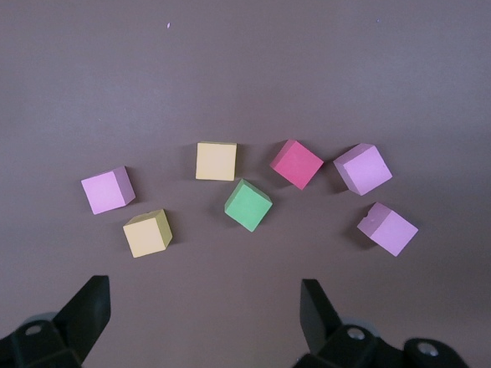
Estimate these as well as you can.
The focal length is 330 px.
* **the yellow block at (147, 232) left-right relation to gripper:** left
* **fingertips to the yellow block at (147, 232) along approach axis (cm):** 38.8
